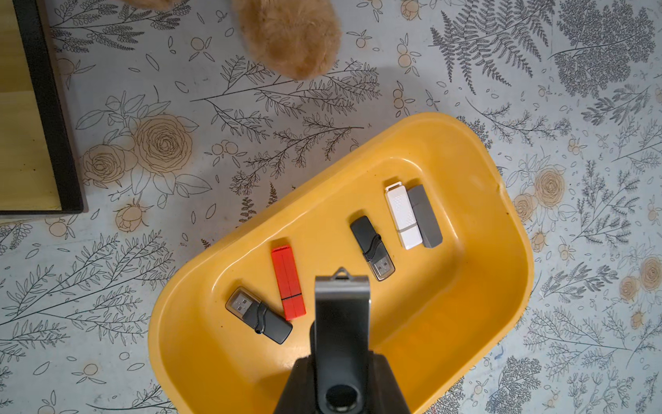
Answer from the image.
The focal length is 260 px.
* **how much farther the surface at (646,370) is than the surface at (371,221) (inches):** 3.2
* **the box at pixel (465,327) distance from the surface at (646,370) (inches):** 12.1
* **the surface at (345,114) distance from the surface at (386,222) (inches):** 3.8
* **distance from camera to the box at pixel (465,327) (inches):** 8.7
* **the surface at (386,222) depth estimate (inches):** 9.4
* **camera depth of the surface at (361,110) (inches):** 9.3
